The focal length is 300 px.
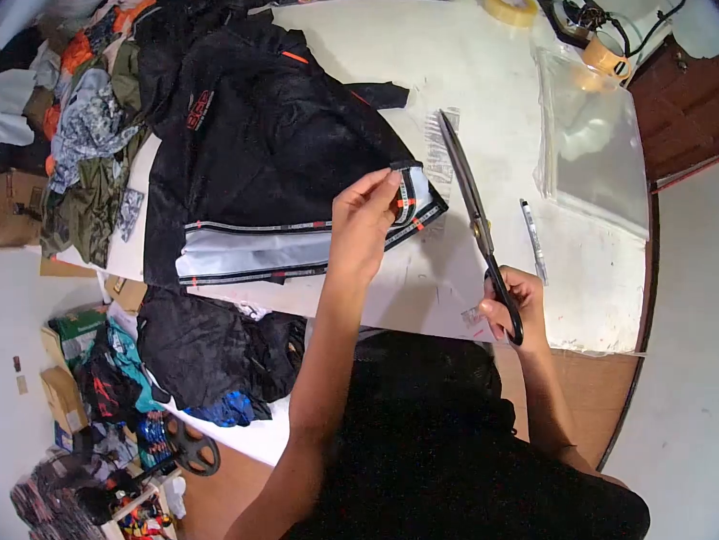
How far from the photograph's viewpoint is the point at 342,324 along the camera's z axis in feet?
1.064

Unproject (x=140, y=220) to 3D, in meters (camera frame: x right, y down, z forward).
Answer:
(-0.469, -0.111, 0.501)

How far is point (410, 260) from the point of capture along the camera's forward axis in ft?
1.449

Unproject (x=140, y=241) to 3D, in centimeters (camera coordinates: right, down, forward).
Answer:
(-46.3, -6.6, 49.8)

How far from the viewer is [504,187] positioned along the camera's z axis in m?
0.427

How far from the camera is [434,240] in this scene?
0.438m

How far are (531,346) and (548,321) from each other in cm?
17.3

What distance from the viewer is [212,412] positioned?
1.112 meters

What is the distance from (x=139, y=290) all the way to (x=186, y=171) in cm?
100.6

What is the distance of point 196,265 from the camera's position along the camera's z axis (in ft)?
1.523

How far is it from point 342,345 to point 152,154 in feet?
1.909

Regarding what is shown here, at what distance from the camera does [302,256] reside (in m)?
0.454

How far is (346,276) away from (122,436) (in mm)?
1911

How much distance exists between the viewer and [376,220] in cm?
29.3

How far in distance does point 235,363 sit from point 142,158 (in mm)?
902

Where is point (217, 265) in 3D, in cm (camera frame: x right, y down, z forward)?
(-24.1, -0.9, 46.0)

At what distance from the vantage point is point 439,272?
17.05 inches

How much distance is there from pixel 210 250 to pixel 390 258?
30.0cm
